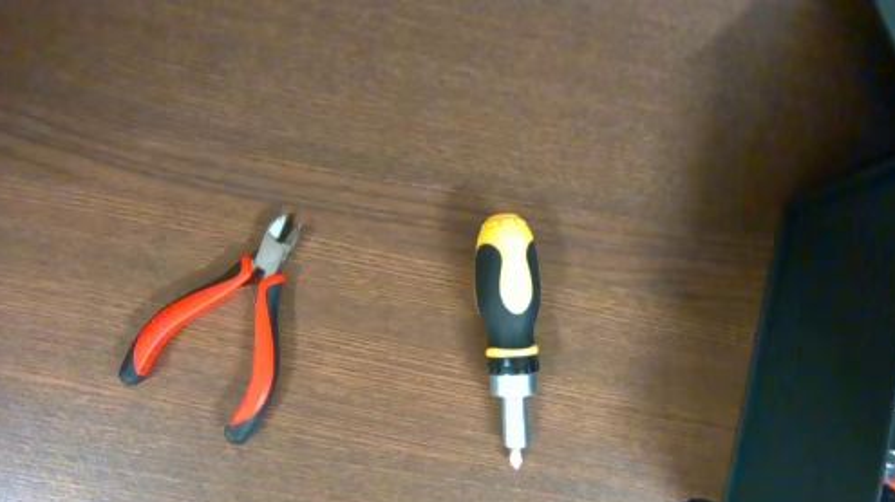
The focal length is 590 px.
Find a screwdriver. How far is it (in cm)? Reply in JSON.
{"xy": [508, 295], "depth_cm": 26.5}
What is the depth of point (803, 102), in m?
0.313
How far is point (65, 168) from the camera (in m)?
0.289
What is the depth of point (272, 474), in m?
0.283
